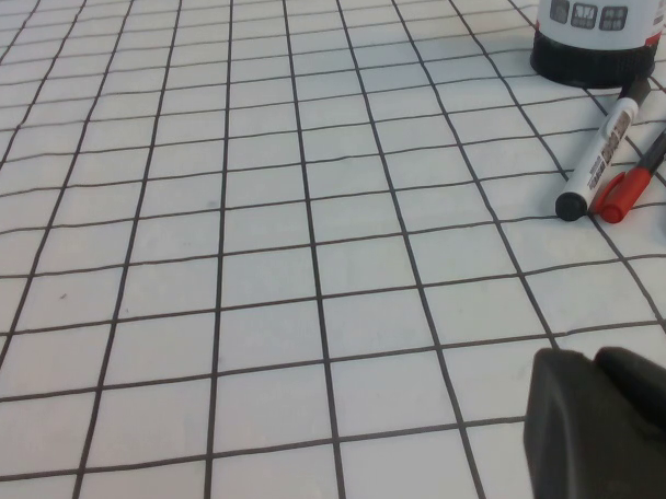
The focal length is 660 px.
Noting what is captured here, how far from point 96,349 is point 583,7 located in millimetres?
348

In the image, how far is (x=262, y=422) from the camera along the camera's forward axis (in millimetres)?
263

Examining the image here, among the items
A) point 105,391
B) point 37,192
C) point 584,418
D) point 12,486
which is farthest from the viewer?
point 37,192

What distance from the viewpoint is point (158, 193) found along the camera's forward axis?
39.1 cm

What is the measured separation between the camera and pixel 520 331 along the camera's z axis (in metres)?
0.289

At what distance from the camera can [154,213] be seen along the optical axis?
37.6 centimetres

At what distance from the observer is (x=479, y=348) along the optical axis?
0.283 meters

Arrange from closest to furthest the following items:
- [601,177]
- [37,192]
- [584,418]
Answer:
[584,418], [601,177], [37,192]

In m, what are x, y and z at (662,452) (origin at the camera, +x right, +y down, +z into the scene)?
(0.039, 0.024, 0.080)

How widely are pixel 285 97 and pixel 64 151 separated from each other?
0.502 ft

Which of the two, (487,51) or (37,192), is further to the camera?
(487,51)

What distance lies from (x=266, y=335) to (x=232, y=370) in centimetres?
2.3

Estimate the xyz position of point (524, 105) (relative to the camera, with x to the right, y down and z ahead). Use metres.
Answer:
(0.125, -0.094, 0.438)

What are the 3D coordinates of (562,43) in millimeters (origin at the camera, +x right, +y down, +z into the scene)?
(150, -135, 440)

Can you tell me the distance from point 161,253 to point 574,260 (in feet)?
0.680

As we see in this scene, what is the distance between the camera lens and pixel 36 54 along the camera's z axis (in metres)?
0.564

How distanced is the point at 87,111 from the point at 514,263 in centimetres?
32.4

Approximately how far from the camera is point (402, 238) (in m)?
0.344

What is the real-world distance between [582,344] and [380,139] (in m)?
0.192

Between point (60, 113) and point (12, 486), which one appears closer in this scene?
point (12, 486)

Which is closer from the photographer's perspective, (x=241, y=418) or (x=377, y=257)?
(x=241, y=418)

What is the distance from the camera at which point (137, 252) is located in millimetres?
350

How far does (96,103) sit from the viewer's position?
0.487 meters
